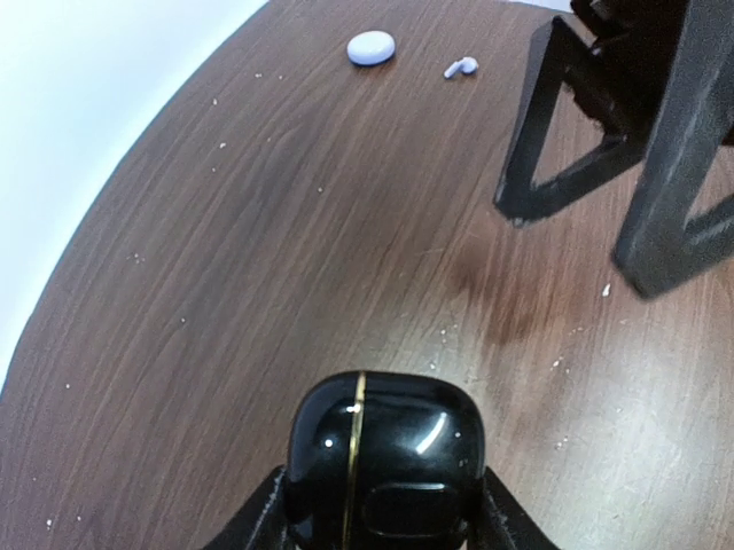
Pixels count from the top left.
**Question:** Please report the distance between the lens and the point at (387, 485).
**Answer:** 2.8 in

**Question:** between the glossy black charging case at (384, 453) and the point at (163, 213) which is further from camera
**Answer:** the point at (163, 213)

**Question:** Who is nearer to the camera, the point at (108, 517) or the small white round disc at (371, 47)?
**Answer:** the point at (108, 517)

**Question:** Does the point at (185, 486) fall at a range of less than 6.2 in from the camera? (Y/N)
**Answer:** N

**Question:** What's the range from the camera to the point at (77, 312)?
**Answer:** 12.1 in

